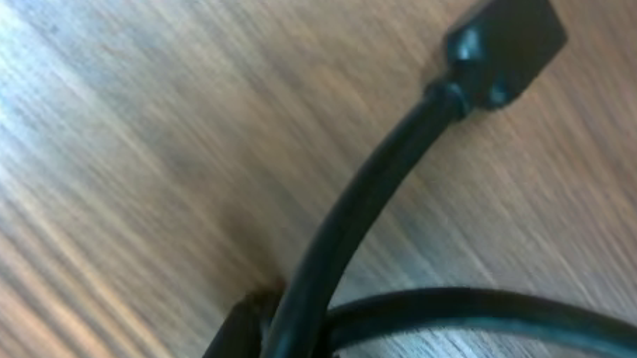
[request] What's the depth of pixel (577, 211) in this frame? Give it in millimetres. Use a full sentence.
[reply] The range from the camera to pixel (577, 211) is 101mm.
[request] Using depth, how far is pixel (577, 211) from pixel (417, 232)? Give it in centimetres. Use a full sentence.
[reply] The distance separating pixel (577, 211) and pixel (417, 232) is roughly 3.4cm.
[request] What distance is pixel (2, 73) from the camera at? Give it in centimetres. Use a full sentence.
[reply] From the viewpoint of this photo, pixel (2, 73) is 7.4cm away.
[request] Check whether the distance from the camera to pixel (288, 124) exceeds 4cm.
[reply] Yes.
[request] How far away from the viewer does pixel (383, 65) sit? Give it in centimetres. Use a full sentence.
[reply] Seen from the camera, pixel (383, 65) lies at a depth of 8.5cm.
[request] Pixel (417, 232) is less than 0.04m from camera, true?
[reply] No.
